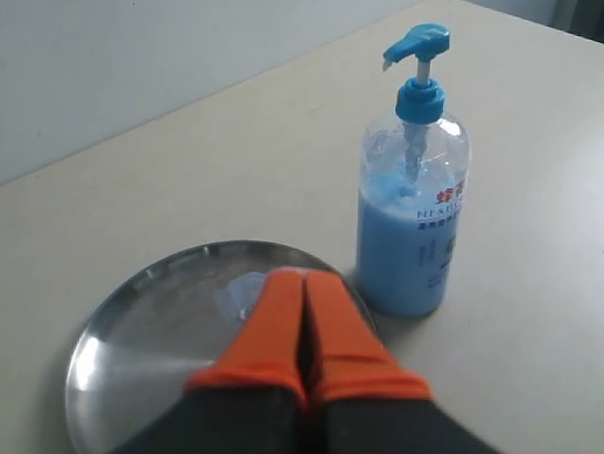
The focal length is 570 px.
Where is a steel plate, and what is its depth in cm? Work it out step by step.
Pixel: (131, 364)
Edge pixels: (65, 415), (267, 241)
Size in pixels = √((267 - 65)² + (415 - 241)²) = 267 px
True size ≈ 22.7 cm
Depth = focal length · true size / size in pixels = 570 · 22.7 / 267 = 48.5 cm
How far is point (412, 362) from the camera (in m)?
0.48
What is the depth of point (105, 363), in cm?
47.7
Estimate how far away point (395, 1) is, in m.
1.03
